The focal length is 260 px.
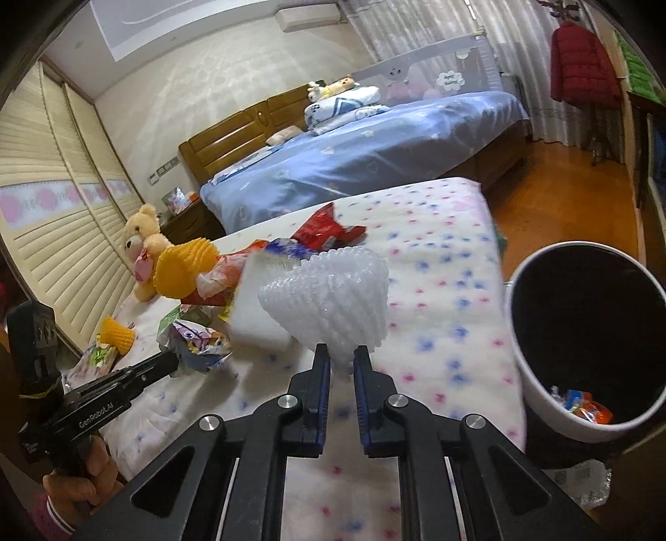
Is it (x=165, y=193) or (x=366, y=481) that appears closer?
(x=366, y=481)

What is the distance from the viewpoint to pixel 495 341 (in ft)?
0.49

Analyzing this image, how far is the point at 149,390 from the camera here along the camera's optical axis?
248 millimetres

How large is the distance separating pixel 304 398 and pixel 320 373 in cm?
1.6

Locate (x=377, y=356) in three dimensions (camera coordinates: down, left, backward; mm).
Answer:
(51, -29, -182)

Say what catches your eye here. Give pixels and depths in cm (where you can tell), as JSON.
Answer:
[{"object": "white foam fruit net", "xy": [329, 300]}, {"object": "white-rimmed trash bin", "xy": [583, 350]}, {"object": "red snack bag", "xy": [325, 227], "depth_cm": 28.6}]

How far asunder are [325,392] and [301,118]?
282.0cm

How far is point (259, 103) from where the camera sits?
1.99m

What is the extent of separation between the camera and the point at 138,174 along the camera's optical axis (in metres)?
1.66

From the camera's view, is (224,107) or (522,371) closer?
(522,371)

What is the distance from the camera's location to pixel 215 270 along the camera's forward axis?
0.773 ft

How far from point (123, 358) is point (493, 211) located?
1430 millimetres

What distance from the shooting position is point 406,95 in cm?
168.0

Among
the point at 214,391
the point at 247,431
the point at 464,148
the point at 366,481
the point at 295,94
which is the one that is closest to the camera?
the point at 247,431

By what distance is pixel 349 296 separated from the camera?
0.400ft

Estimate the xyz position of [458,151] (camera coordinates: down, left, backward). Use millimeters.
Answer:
(-541, -481, -836)

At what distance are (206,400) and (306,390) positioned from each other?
0.18 metres

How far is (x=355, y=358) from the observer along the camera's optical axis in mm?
110
